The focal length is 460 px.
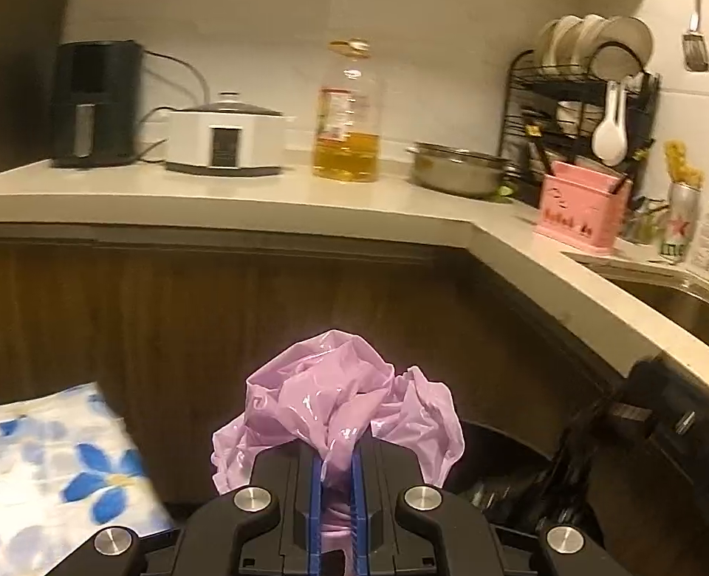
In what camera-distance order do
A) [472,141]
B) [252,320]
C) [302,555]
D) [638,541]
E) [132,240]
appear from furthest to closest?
[472,141] > [252,320] > [132,240] > [638,541] > [302,555]

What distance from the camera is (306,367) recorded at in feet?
0.41

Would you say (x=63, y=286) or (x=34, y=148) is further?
(x=34, y=148)

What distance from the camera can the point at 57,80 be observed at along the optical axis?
2.660 ft

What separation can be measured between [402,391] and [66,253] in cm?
75.3

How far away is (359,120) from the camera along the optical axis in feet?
3.35

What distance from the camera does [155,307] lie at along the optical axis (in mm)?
737

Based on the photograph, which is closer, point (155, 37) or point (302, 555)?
point (302, 555)

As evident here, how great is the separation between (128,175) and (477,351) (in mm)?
747

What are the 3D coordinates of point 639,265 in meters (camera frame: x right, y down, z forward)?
(0.527, -0.045, 0.727)

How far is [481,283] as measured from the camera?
762mm

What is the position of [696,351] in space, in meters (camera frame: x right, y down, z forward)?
(0.335, 0.058, 0.350)

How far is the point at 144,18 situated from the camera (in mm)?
999

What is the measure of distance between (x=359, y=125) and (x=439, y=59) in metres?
0.42

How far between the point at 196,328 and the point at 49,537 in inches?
20.84

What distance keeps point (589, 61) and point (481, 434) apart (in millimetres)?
966

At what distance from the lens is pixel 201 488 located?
91.2 centimetres

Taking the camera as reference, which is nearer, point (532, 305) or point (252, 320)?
point (532, 305)

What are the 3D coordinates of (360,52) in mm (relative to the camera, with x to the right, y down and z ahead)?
(17, -552, 972)

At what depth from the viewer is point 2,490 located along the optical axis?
0.911 ft

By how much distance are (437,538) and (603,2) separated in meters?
1.57

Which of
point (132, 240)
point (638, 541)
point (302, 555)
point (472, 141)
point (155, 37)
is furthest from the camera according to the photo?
point (472, 141)

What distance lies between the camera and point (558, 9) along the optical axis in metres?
1.19
